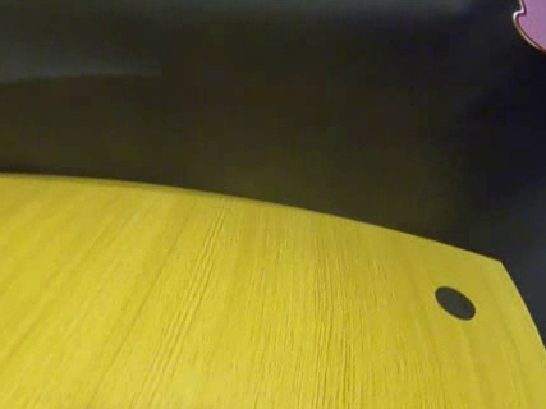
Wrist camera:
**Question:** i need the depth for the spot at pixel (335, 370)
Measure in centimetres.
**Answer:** Approx. 30.9 centimetres.

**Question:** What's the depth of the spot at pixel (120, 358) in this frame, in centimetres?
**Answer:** Approx. 26.5 centimetres.

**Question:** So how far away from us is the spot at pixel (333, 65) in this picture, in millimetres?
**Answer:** Approx. 430 millimetres.

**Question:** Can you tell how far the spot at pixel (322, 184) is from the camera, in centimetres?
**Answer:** Approx. 53.0 centimetres.

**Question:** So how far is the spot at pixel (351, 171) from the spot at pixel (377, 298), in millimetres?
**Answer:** Approx. 179 millimetres.

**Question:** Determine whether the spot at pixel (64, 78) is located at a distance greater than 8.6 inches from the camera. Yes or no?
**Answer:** Yes.

